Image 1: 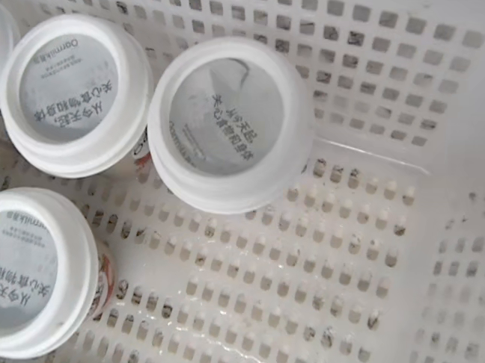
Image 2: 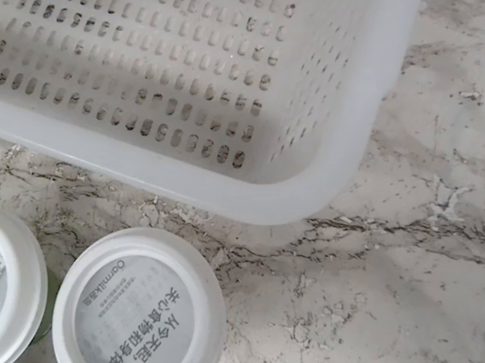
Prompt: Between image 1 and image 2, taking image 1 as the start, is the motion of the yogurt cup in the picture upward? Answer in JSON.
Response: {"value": "no"}

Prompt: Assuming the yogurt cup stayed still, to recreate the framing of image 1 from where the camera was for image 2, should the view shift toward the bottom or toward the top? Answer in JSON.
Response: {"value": "toward the bottom"}

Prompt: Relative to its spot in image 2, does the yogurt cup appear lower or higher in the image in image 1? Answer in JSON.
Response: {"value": "higher"}

